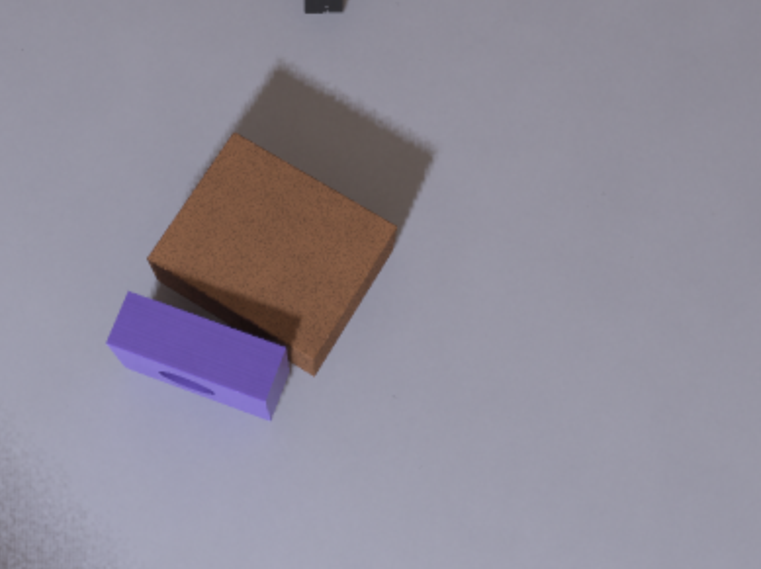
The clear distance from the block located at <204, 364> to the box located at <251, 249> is 0.5 cm.
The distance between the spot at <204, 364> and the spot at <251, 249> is 7.4 cm.
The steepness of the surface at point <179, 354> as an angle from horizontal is 0°.
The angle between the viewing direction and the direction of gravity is 15°.
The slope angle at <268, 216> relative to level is 0°.
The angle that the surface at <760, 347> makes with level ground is 0°.
